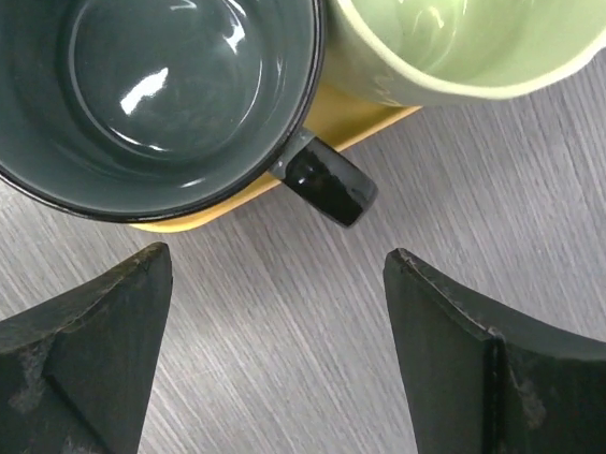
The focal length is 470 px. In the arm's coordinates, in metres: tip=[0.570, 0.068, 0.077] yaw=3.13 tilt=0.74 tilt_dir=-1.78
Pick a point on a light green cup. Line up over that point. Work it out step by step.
Light green cup: pixel (473, 18)
Spot straight below the gripper: (255, 223)
Gap right in the image ≈ 0.087 m
Gap up in the image ≈ 0.086 m
Image right, in the arm's axes = (cos(yaw), sin(yaw)) = (cos(3.13), sin(3.13)) = (-1.000, 0.012)
Image up, in the arm's axes = (-sin(yaw), cos(yaw)) = (-0.012, -1.000)
Move = gap right · image right + gap up · image up = 0.087 · (-1.000, 0.012) + 0.086 · (-0.012, -1.000) = (-0.088, -0.085) m
New position = tip + move = (0.570, 0.068) + (-0.088, -0.085) = (0.482, -0.017) m
Distance to move = √((-0.088)² + (-0.085)²) = 0.122 m
Lined up before the move (within 0.02 m)? 0.122 ≥ 0.02, so no
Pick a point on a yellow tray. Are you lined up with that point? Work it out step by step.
Yellow tray: pixel (346, 118)
Spot straight below the gripper: (255, 223)
Gap right in the image ≈ 0.038 m
Gap up in the image ≈ 0.046 m
Image right, in the arm's axes = (cos(yaw), sin(yaw)) = (cos(3.13), sin(3.13)) = (-1.000, 0.012)
Image up, in the arm's axes = (-sin(yaw), cos(yaw)) = (-0.012, -1.000)
Move = gap right · image right + gap up · image up = 0.038 · (-1.000, 0.012) + 0.046 · (-0.012, -1.000) = (-0.039, -0.046) m
New position = tip + move = (0.570, 0.068) + (-0.039, -0.046) = (0.531, 0.022) m
Distance to move = √((-0.039)² + (-0.046)²) = 0.060 m
Lined up (within 0.02 m)? 0.060 ≥ 0.02, so no
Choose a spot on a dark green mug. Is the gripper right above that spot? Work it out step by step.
Dark green mug: pixel (118, 56)
Spot straight below the gripper: (255, 223)
Gap right in the image ≈ -0.053 m
Gap up in the image ≈ 0.069 m
Image right, in the arm's axes = (cos(yaw), sin(yaw)) = (cos(3.13), sin(3.13)) = (-1.000, 0.012)
Image up, in the arm's axes = (-sin(yaw), cos(yaw)) = (-0.012, -1.000)
Move = gap right · image right + gap up · image up = -0.053 · (-1.000, 0.012) + 0.069 · (-0.012, -1.000) = (0.052, -0.070) m
New position = tip + move = (0.570, 0.068) + (0.052, -0.070) = (0.622, -0.002) m
Distance to move = √(0.052² + (-0.070)²) = 0.087 m
Lined up (within 0.02 m)? 0.087 ≥ 0.02, so no
